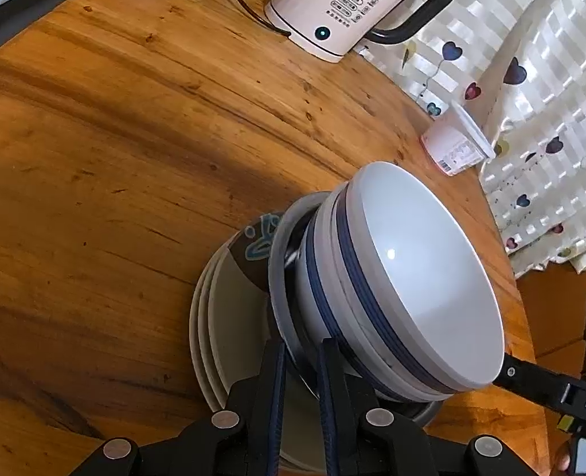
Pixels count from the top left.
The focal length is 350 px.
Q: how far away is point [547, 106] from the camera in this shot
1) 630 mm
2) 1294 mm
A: 1) 630 mm
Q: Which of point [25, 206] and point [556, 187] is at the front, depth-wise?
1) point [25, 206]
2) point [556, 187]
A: 1) point [25, 206]
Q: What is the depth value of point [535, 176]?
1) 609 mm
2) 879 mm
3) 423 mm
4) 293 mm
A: 2) 879 mm
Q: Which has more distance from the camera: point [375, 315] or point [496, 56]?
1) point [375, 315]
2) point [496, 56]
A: 2) point [496, 56]
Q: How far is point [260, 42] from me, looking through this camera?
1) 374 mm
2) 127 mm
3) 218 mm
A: 1) 374 mm
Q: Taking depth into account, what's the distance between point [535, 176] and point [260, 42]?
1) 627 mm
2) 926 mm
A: 2) 926 mm
